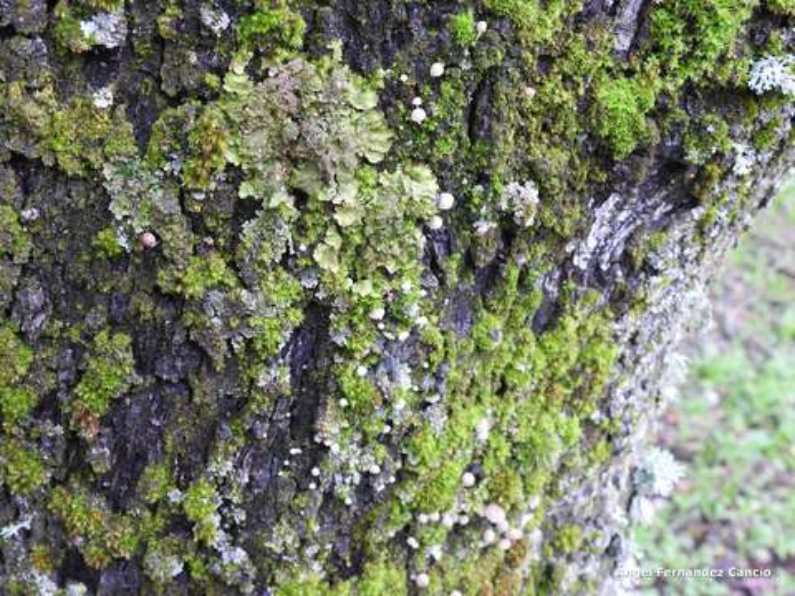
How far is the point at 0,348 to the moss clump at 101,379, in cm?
~4.1 cm
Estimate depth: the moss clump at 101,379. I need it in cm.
~44.6 cm
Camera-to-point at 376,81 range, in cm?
~42.0 cm
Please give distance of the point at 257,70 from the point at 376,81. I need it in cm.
~4.4 cm
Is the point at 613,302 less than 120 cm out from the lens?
yes
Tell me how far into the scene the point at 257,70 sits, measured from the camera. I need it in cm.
~41.4 cm
